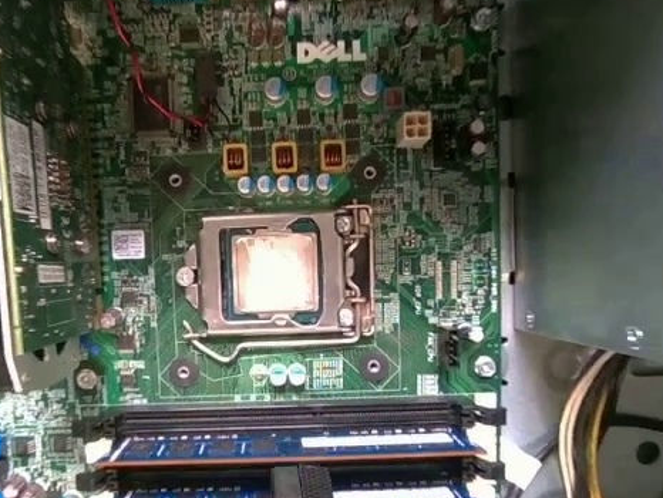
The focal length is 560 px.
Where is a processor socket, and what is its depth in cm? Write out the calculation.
Pixel: (288, 276)
Edge pixels: (185, 292), (373, 276)
Size in pixels = sqrt((373 - 185)^2 + (292 - 276)^2) = 189 px
Actual size ≈ 7.3 cm
Depth = focal length * actual size / size in pixels = 560 * 7.3 / 189 = 21.6 cm
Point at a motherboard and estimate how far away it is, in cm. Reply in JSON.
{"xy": [192, 188], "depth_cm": 21.8}
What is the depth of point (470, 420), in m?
0.209
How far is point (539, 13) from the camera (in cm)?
19.7
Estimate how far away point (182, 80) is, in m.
0.215
